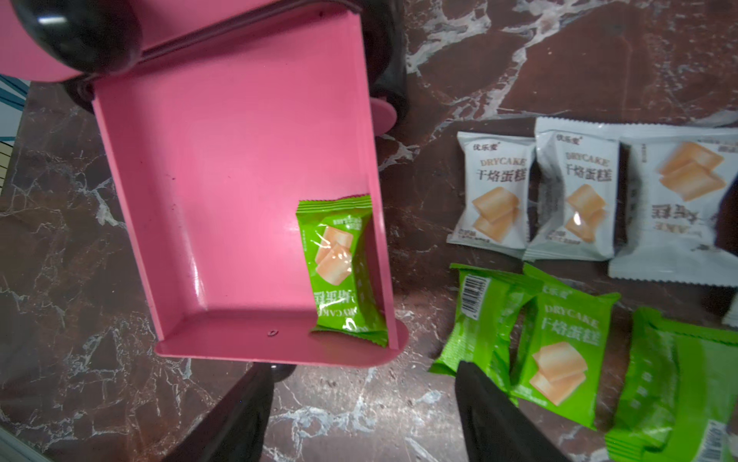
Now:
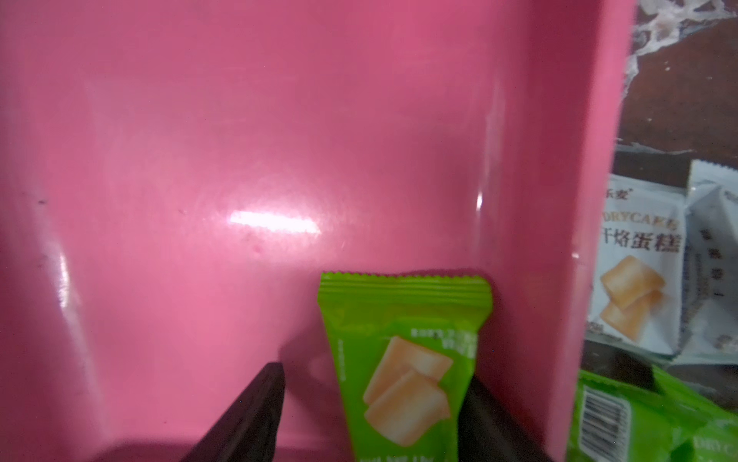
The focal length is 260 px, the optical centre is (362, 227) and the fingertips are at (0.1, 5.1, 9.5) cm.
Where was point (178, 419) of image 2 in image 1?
[233, 293]
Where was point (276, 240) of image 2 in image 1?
[277, 188]
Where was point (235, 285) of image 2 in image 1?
[259, 215]
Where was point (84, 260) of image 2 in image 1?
[191, 205]
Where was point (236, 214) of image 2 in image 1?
[258, 178]
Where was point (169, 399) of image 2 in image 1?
[229, 282]
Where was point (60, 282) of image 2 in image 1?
[181, 216]
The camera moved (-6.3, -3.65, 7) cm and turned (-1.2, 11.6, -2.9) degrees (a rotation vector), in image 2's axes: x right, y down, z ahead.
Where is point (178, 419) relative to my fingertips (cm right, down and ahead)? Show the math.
In image 1: (233, 293)
Lens distortion: small
With the camera's turn undone = (233, 293) rotated by (1.2, -11.6, 2.9) degrees = (156, 287)
Disparity in y = 287 - 419 = -132 px
Pixels from centre = 287 - 227 = 60 px
Depth = (focal length * move down - pixels from centre * move ahead) / disparity = (260 * (-3.65) - 60 * 7) / (-132) = (-949 - 420) / (-132) = -1369 / (-132) = 10.4 cm
Right of the camera ~ -7.4 cm
Down from the camera ~ 7.2 cm
From the fingertips = (right, down, depth) - fingertips = (-7.4, 7.2, 10.4) - (0.1, 5.1, 9.5) = (-7.5, 2.1, 0.9) cm
Between the fingers? no
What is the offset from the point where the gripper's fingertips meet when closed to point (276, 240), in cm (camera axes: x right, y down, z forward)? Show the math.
In image 1: (277, 188)
Lens distortion: small, but non-square pixels can throw off triangulation
Estimated depth ~ 8.6 cm
Right of the camera = (x - centre x) * depth / focal length = (276 - 362) * 8.6 / 260 = -2.8 cm
Down from the camera = (y - centre y) * depth / focal length = (240 - 227) * 8.6 / 260 = 0.4 cm
From the fingertips = (right, down, depth) - fingertips = (-2.8, 0.4, 8.6) - (0.1, 5.1, 9.5) = (-2.9, -4.7, -0.9) cm
Between the fingers? no
